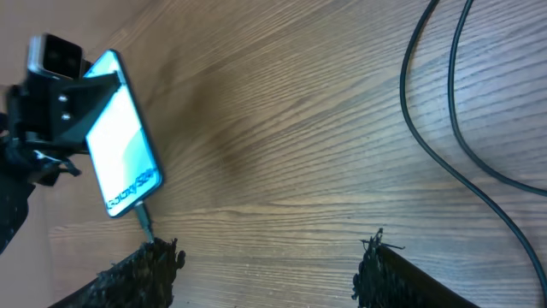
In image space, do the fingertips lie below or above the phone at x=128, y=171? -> Below.
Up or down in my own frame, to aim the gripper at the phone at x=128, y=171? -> Down.
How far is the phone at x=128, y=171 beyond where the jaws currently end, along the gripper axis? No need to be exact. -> 0.13m.
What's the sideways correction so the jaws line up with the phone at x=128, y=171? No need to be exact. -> Left: 0.12m.
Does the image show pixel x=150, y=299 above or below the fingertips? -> Below.
